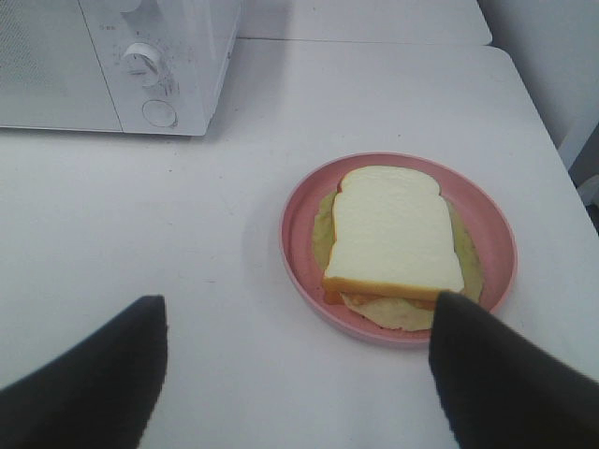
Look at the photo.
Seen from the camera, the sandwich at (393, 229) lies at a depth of 392 mm.
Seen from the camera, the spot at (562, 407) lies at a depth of 70 mm.
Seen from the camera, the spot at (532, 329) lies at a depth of 389 mm.
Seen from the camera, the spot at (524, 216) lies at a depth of 471 mm.
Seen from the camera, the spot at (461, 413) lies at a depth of 104 mm.
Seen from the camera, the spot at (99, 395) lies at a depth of 82 mm.
